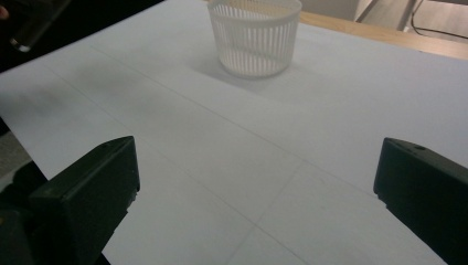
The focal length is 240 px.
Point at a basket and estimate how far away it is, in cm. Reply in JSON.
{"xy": [254, 33], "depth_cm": 32.0}
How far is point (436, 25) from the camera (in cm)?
143.8
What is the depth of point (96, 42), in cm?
51.6
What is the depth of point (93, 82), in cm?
41.5
